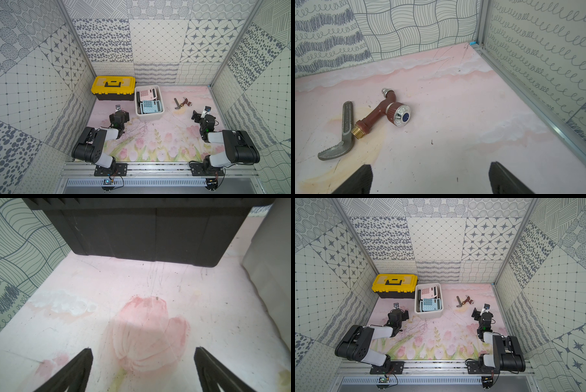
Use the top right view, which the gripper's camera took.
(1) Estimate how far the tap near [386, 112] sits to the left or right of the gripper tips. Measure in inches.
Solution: left: 3.1
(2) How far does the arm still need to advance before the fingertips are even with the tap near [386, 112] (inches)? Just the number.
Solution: 5.2
